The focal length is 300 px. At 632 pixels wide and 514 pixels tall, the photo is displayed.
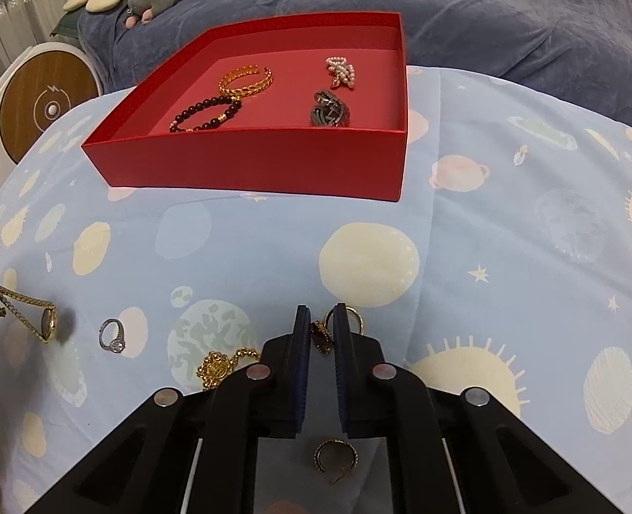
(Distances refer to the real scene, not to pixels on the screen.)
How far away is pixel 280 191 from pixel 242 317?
0.263ft

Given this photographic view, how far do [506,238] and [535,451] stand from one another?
127 mm

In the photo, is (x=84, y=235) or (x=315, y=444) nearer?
(x=315, y=444)

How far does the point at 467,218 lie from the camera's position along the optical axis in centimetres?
15.5

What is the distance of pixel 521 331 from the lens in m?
0.119

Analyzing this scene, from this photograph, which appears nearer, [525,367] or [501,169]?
[525,367]

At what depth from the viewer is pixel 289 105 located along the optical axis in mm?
236

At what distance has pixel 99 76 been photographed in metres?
0.780

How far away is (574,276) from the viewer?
0.406ft

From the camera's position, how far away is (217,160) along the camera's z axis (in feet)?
0.547

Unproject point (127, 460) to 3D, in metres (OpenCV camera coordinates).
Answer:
(-0.044, 0.049, 0.048)

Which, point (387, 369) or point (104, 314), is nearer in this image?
point (387, 369)

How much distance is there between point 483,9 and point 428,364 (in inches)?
29.75

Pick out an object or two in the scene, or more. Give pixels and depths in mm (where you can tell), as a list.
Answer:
- gold chain (220,366)
- open gold ear cuff (335,454): 107 mm
- gold ring (363,319)
- silver ring (113,336)
- gold watch (33,317)

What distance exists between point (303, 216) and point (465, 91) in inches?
7.50

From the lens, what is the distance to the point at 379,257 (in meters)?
0.152

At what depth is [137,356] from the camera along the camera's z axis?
138 mm

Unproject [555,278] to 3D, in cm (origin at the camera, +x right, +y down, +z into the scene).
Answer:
(13.0, 1.5, 12.6)
